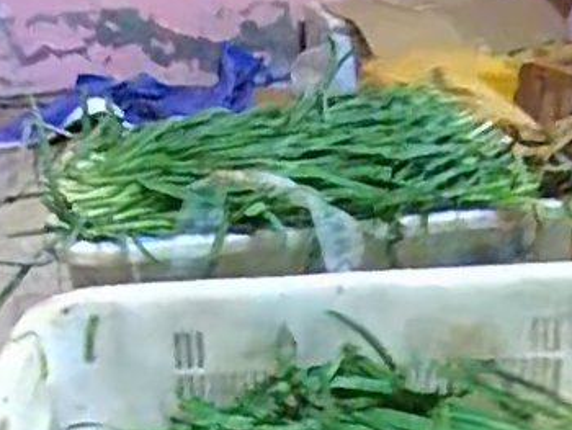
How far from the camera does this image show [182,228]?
1.117 meters

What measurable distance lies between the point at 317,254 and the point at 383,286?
0.409 ft

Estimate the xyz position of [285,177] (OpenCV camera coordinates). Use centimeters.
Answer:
(-0.1, -4.5, 107.5)

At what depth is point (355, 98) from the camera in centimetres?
128.1

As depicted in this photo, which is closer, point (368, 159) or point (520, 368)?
point (520, 368)

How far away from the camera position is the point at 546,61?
8.853 ft

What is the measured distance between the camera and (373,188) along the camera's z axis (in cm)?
111.7

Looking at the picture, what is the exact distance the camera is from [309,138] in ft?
3.877

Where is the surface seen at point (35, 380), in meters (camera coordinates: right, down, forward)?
(-0.240, 0.157, 0.876)

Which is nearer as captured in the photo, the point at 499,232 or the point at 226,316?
the point at 226,316

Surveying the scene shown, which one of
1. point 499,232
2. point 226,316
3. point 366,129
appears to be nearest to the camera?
point 226,316

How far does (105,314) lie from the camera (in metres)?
1.002

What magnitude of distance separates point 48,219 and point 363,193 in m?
0.402

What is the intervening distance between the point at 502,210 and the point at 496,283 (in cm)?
17.2

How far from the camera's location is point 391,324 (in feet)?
3.191

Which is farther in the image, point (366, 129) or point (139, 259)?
point (366, 129)

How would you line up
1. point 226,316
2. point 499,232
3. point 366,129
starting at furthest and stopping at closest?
point 366,129 → point 499,232 → point 226,316

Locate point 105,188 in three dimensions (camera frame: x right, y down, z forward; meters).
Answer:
(-0.236, -0.034, 1.183)

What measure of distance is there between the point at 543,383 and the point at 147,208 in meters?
0.507

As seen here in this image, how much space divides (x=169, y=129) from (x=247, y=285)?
0.365 metres

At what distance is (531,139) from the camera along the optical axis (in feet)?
3.932

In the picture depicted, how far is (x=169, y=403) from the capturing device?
104.6 centimetres

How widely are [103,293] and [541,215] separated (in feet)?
1.764
